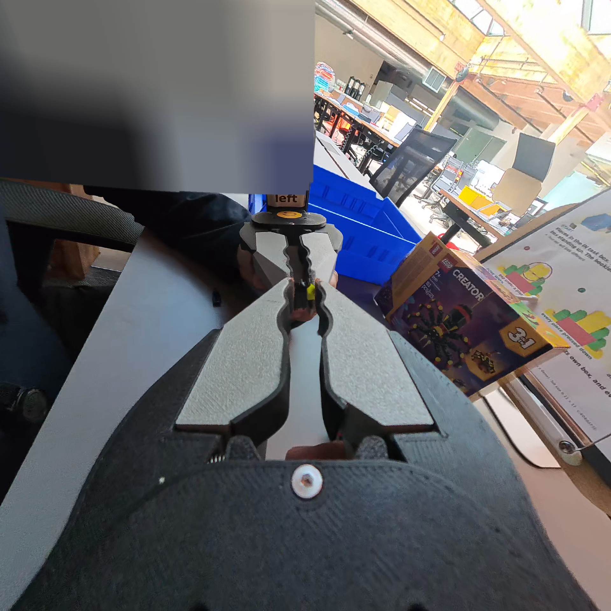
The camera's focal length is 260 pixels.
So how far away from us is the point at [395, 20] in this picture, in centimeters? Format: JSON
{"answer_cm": 497.1}

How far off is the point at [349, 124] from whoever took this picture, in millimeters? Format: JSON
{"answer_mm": 4891}

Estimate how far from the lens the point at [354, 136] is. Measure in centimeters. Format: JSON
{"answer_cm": 482.0}

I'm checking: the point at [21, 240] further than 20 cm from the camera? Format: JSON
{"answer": true}

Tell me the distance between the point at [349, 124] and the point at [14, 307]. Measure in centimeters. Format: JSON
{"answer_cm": 591.7}

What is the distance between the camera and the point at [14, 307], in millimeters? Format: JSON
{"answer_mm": 212}

